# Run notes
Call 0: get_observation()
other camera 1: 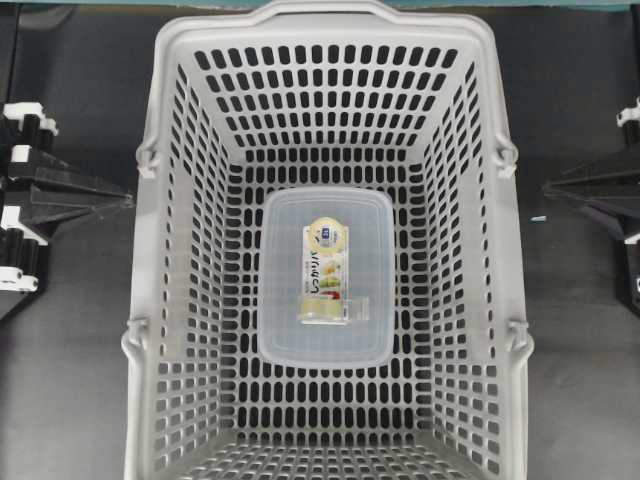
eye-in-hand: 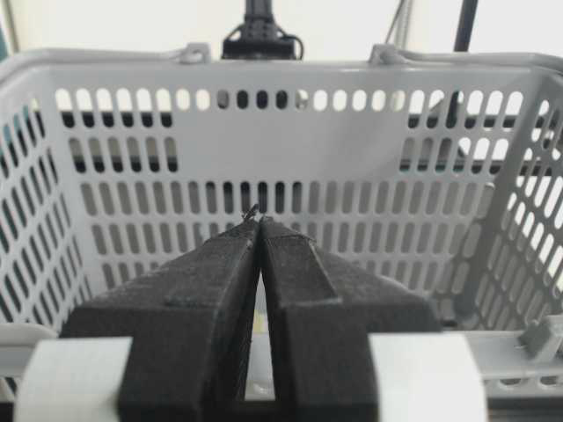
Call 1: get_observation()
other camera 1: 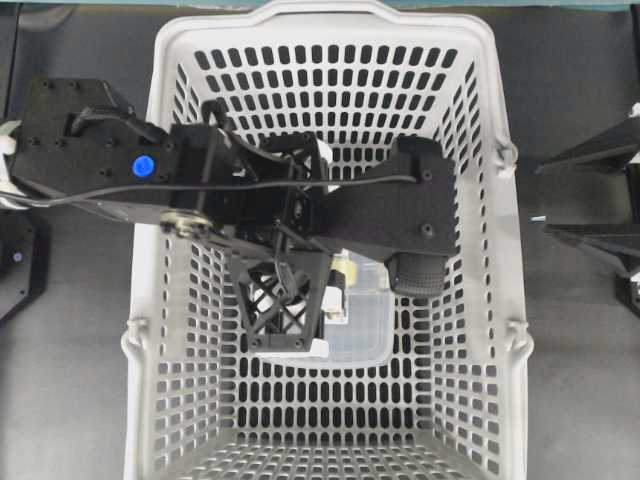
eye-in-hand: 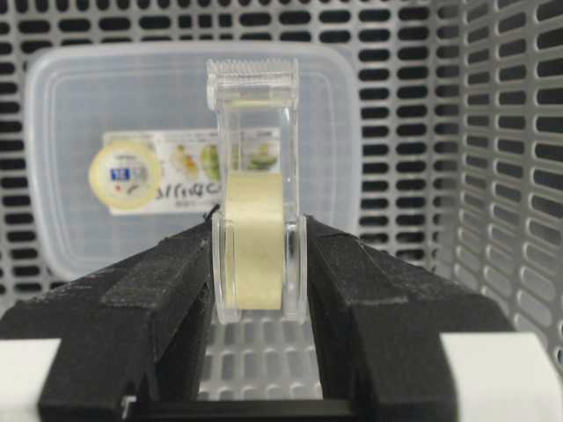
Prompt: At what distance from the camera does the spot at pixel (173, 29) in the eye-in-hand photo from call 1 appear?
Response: Somewhere near 405 mm.

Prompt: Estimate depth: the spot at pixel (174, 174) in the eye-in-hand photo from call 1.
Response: Somewhere near 354 mm.

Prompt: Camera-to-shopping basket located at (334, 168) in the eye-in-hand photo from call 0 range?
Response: About 474 mm.

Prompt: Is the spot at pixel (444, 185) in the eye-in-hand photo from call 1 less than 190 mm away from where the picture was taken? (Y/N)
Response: N.

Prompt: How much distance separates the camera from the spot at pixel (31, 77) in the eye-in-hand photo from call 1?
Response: Maybe 337 mm.

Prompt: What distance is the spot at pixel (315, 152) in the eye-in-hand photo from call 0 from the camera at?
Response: 464 mm, roughly.

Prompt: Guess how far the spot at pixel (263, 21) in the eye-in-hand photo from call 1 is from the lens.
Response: I'd say 418 mm.

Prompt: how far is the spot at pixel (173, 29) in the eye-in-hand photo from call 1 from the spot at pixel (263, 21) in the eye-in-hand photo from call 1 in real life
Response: That's roughly 67 mm.

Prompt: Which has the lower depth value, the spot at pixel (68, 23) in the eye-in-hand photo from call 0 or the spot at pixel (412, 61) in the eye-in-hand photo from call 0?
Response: Should be the spot at pixel (412, 61) in the eye-in-hand photo from call 0.

